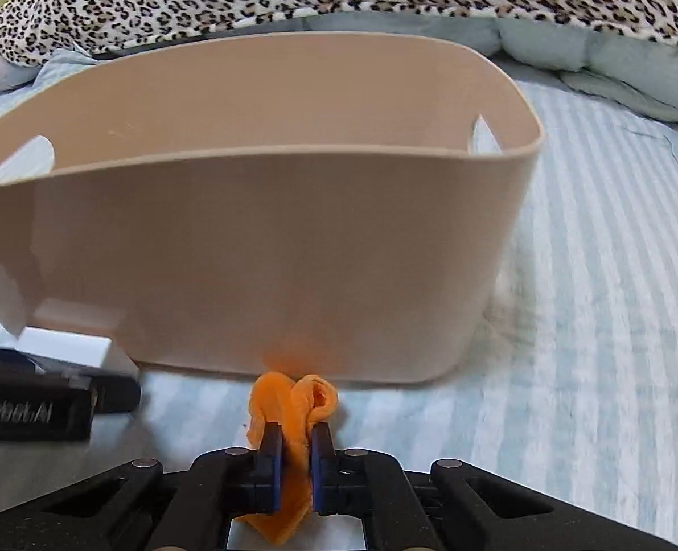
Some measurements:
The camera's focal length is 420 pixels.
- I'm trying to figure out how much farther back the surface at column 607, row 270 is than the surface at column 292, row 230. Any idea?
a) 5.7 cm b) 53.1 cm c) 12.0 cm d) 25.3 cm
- c
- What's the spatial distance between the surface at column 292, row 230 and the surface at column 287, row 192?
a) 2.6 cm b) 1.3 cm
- b
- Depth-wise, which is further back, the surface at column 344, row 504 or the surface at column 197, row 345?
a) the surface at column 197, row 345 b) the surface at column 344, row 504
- a
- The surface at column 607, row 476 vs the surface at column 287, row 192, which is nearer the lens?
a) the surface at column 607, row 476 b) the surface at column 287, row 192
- b
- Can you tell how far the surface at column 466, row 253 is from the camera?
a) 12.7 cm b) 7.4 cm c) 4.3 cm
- a
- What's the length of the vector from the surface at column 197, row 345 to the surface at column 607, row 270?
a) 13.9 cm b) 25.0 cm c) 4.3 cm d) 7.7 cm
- b
